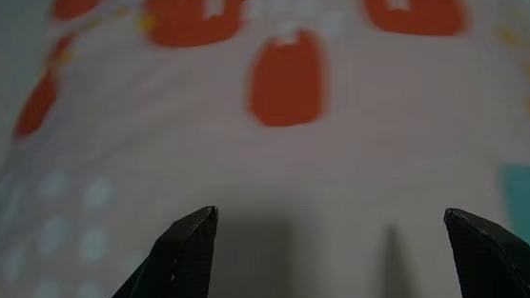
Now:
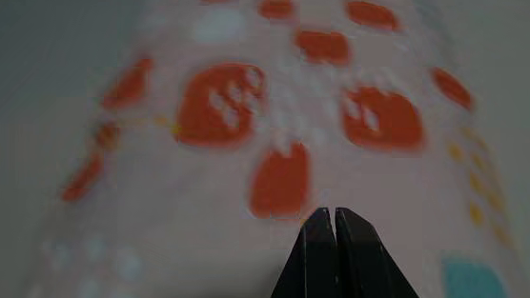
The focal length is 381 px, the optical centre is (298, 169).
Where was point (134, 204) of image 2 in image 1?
[100, 122]
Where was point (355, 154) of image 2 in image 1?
[380, 40]
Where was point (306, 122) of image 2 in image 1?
[313, 4]
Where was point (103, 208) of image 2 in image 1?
[62, 132]
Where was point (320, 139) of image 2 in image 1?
[334, 24]
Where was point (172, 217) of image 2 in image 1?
[149, 134]
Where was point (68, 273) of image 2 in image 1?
[24, 215]
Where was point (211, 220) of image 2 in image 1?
[200, 134]
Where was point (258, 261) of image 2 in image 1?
[267, 180]
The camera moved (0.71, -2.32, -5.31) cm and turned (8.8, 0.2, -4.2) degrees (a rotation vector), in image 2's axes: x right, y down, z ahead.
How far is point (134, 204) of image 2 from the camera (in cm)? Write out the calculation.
In image 1: (100, 122)
Lens distortion: small
Without the rotation = (100, 122) rotated by (-8.8, -0.2, 4.2) degrees = (102, 166)
Disparity in y = 166 − 204 = -38 px
Pixels from centre = 166 − 169 = -3 px
Depth = (focal length × move down − pixels from centre × move ahead) ÷ disparity = (381 × (-2.32) − (-3) × (-5.31)) ÷ (-38) = (-883.92 − 15.93) ÷ (-38) = -899.85 ÷ (-38) = 23.7 cm
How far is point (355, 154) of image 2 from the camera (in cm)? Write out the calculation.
In image 1: (380, 40)
Lens distortion: small
Without the rotation = (380, 40) rotated by (-8.8, -0.2, 4.2) degrees = (382, 108)
Disparity in y = 108 − 154 = -46 px
Pixels from centre = 108 − 169 = -61 px
Depth = (focal length × move down − pixels from centre × move ahead) ÷ disparity = (381 × (-2.32) − (-61) × (-5.31)) ÷ (-46) = (-883.92 − 323.91) ÷ (-46) = -1207.83 ÷ (-46) = 26.3 cm
